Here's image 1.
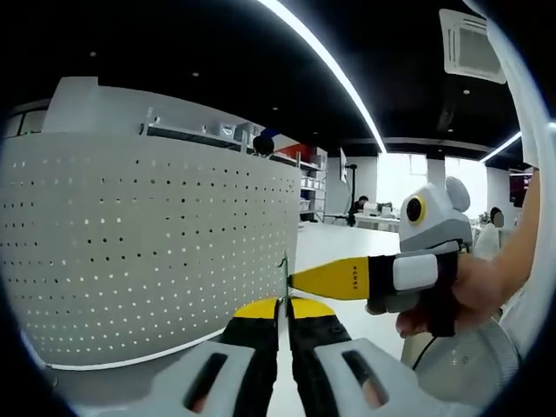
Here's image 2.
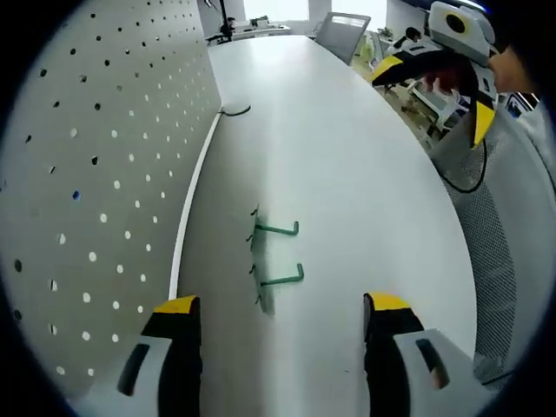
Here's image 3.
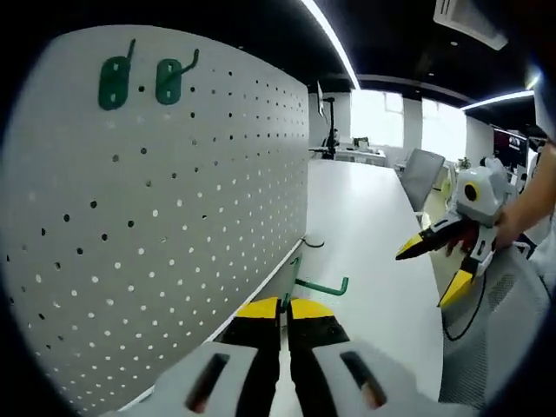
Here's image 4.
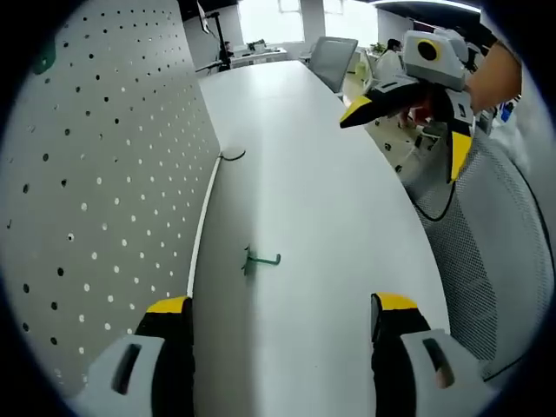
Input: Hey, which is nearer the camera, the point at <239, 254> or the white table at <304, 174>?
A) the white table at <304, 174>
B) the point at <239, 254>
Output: B
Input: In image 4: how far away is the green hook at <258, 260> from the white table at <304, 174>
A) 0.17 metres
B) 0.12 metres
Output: A
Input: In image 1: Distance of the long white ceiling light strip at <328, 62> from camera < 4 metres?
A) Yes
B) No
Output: A
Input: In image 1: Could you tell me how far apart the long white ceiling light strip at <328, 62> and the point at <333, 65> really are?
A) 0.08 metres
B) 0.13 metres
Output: A
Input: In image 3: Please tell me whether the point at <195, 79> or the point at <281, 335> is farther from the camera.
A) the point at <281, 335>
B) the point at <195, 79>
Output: A
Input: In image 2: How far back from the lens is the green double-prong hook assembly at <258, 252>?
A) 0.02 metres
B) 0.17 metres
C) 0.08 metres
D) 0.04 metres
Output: B
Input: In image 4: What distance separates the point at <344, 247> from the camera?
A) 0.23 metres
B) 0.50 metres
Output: A
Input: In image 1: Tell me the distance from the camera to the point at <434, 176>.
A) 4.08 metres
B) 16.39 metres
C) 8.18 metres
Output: A
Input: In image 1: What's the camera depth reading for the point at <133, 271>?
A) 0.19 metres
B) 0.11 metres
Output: A
